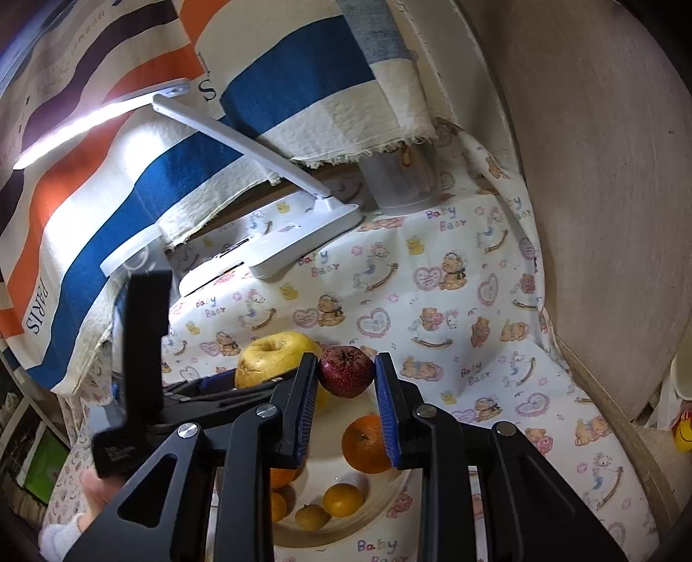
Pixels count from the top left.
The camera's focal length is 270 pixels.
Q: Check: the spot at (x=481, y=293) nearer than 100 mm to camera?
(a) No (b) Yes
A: a
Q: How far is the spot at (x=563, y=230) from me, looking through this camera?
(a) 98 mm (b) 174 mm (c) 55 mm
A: b
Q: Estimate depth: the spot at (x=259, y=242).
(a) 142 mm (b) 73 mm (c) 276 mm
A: c
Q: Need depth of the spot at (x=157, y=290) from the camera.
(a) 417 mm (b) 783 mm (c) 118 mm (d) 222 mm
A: c
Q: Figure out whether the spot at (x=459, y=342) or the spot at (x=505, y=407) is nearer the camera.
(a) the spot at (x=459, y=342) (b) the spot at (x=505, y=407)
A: b
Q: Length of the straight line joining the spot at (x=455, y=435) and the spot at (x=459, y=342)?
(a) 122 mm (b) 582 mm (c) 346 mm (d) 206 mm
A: d
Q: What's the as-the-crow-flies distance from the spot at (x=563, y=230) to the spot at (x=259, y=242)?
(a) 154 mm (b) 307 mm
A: b
